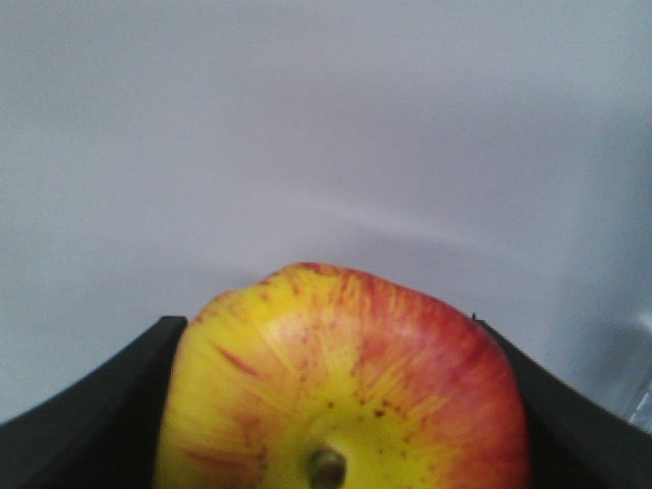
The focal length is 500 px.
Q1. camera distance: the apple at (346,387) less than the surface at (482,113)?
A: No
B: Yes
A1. B

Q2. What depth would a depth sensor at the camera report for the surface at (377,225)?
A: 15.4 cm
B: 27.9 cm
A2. A

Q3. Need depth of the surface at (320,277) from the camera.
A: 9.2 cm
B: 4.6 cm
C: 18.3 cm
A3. A

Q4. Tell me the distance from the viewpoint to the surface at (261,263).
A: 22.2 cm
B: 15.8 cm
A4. B

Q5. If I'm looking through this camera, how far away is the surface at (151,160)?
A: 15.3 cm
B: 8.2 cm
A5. A

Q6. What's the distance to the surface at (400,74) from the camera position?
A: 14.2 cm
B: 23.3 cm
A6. A

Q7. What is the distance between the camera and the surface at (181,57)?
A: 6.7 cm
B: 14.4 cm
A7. B

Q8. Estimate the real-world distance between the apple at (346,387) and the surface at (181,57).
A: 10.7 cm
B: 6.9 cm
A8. A

